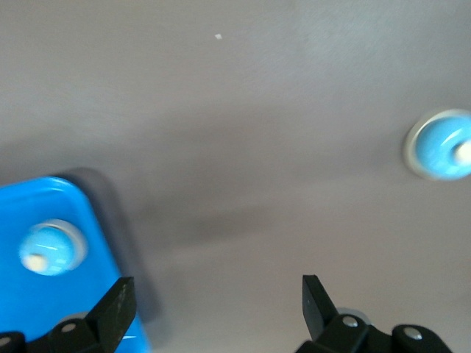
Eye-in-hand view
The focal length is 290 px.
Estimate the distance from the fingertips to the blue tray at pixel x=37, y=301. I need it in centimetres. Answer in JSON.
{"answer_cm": 34.7}
